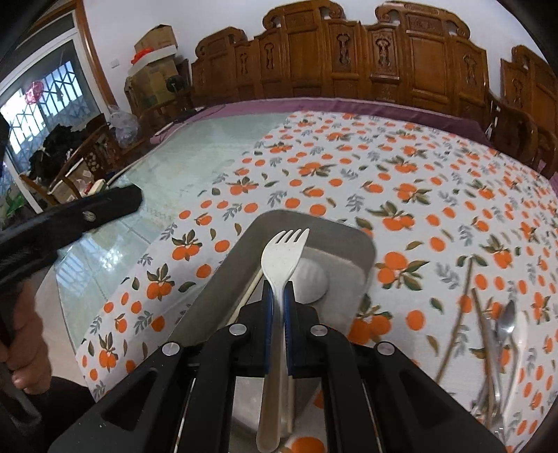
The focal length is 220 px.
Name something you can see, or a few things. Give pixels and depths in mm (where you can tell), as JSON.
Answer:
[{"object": "pale chopstick", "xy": [249, 291], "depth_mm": 220}, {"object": "metal tray", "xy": [352, 244], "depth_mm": 197}, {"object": "metal spoon", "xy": [505, 324]}, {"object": "white spoon", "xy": [311, 280], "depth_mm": 208}, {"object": "white fork", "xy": [284, 252], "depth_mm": 139}]

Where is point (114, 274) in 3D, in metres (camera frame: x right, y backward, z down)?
(-0.293, -0.299, 0.070)

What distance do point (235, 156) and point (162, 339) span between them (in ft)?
1.285

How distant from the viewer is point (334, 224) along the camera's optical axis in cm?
19.5

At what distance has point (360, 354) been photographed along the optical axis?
2.77 inches

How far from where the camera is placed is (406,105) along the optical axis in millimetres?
809

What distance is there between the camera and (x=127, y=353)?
0.635 feet

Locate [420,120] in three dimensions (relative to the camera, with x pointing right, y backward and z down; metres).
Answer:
(0.618, -0.679, -0.496)

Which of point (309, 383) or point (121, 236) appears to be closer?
point (309, 383)

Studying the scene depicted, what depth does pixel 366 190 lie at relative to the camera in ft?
0.956

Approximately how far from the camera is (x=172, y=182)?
45.5cm

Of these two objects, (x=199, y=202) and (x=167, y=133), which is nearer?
(x=199, y=202)

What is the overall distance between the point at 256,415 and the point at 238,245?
6.40 inches

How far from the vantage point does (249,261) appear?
223 millimetres

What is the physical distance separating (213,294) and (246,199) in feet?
0.601

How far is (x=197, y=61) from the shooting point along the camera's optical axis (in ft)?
4.192

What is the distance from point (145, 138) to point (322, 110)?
1433mm

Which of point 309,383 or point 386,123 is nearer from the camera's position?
point 309,383
